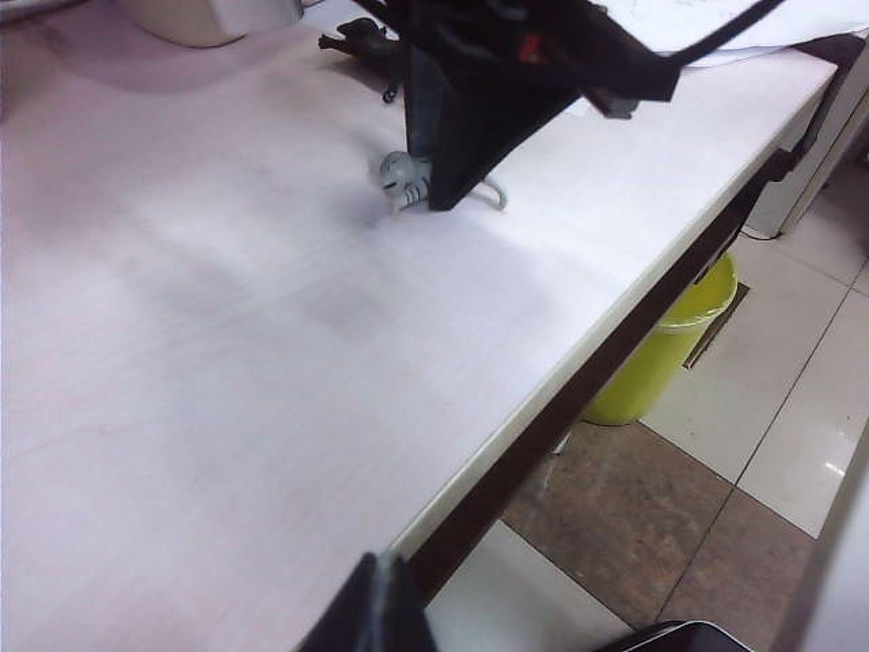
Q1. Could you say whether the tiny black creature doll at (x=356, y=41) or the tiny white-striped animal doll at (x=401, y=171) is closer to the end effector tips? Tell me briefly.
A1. The answer is the tiny white-striped animal doll.

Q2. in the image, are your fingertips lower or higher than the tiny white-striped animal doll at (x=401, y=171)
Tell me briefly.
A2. The fingertips are lower in the image.

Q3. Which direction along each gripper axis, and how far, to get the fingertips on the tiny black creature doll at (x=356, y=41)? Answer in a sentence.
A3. Move the gripper 3.9 cm left, 5.4 cm up and 28.2 cm forward.

